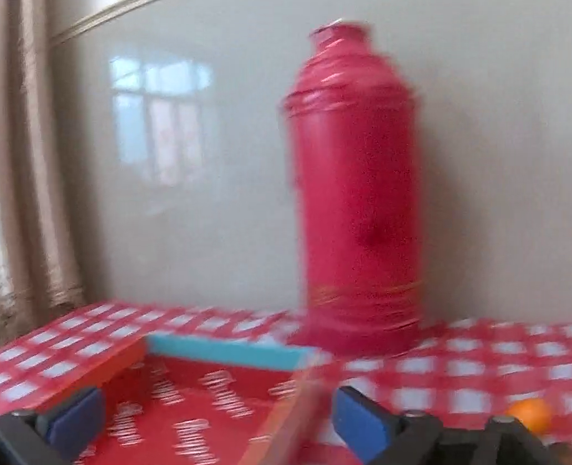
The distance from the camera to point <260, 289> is 62.4 cm.
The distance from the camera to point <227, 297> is 64.6 cm.
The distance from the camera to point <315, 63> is 42.2 cm.
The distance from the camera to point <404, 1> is 49.2 cm.
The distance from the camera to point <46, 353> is 45.6 cm.
